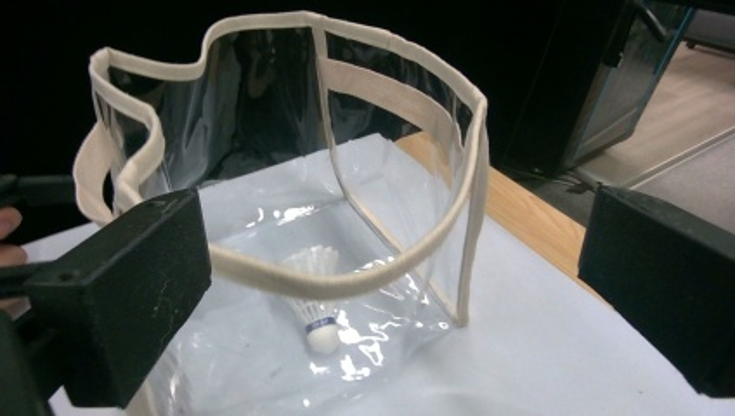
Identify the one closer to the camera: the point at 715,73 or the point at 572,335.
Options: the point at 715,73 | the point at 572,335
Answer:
the point at 572,335
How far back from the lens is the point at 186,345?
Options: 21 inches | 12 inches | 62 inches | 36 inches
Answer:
12 inches
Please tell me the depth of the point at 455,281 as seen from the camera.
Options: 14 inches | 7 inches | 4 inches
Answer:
14 inches
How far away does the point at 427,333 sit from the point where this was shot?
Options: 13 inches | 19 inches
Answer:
13 inches
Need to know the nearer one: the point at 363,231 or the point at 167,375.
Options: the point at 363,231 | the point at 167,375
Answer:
the point at 167,375
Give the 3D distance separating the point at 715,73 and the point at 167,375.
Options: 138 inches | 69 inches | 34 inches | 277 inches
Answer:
138 inches
